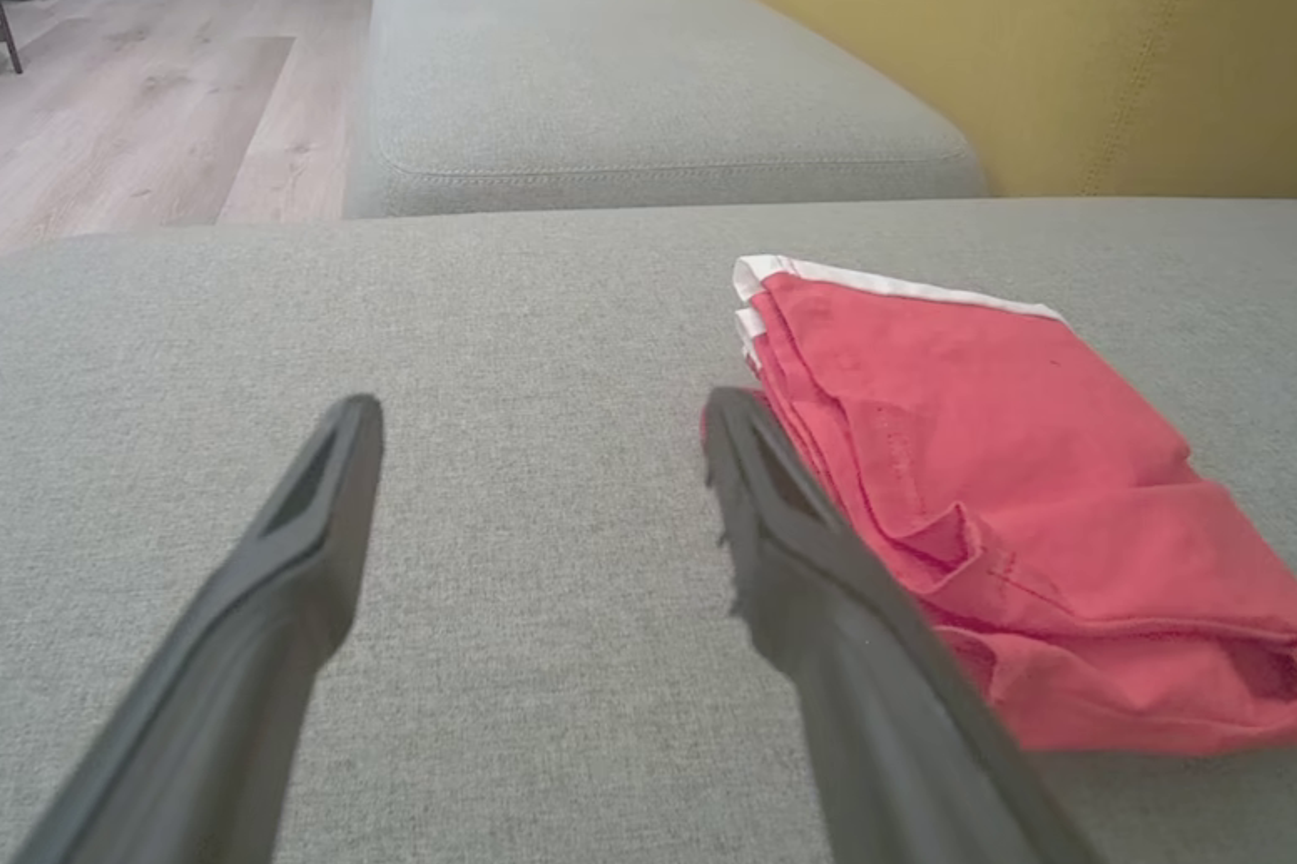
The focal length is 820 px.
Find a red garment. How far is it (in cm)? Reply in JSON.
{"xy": [1135, 630], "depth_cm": 19.2}
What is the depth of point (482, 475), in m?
0.289
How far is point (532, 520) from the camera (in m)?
0.272
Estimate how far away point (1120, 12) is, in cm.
62.4
